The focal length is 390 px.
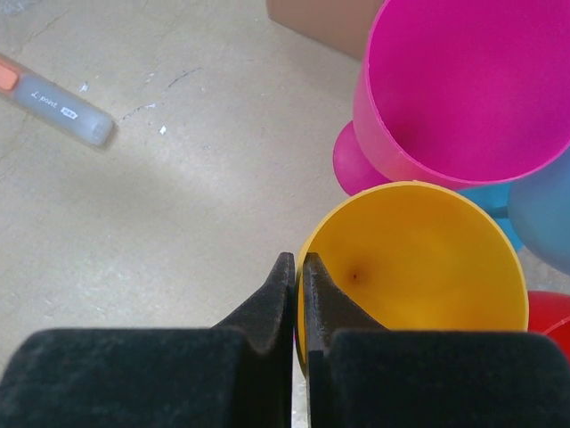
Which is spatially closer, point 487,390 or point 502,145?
point 487,390

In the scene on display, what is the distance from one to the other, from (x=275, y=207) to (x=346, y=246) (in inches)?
5.30

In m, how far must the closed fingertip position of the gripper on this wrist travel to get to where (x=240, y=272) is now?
0.154

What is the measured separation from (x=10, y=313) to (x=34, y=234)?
6.2 cm

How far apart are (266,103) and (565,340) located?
24.3 centimetres

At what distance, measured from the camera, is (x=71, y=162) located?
0.307m

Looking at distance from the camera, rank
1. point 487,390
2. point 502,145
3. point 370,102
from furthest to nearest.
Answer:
point 502,145
point 370,102
point 487,390

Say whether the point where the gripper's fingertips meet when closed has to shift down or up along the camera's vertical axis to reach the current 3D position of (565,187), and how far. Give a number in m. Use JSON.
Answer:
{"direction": "up", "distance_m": 0.028}

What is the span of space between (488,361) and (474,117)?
19.6 centimetres

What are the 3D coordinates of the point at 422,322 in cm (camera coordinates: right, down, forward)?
(6.2, 4.9, 17.1)

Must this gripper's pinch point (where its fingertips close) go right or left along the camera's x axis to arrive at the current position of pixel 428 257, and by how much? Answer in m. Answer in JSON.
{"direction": "right", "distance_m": 0.056}

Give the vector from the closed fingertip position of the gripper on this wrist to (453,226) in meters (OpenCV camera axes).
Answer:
(0.057, -0.013, -0.009)

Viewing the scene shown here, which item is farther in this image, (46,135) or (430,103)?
(46,135)

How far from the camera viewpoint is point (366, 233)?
163 mm

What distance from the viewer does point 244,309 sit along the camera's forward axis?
88mm

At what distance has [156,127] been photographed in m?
0.306

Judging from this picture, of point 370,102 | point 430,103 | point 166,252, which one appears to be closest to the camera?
point 370,102

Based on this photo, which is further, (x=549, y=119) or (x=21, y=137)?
(x=21, y=137)

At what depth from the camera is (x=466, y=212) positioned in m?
0.130

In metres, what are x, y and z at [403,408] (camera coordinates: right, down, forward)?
(0.009, 0.015, 0.029)

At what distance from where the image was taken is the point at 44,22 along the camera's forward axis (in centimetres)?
31.5

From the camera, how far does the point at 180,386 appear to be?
1.23 inches

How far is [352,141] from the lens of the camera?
0.296 meters

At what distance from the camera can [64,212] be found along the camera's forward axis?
30.5 cm

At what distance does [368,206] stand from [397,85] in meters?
0.094

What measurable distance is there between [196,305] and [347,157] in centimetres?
16.1

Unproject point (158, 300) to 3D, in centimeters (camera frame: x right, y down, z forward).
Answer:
(-9.6, 6.6, 29.7)
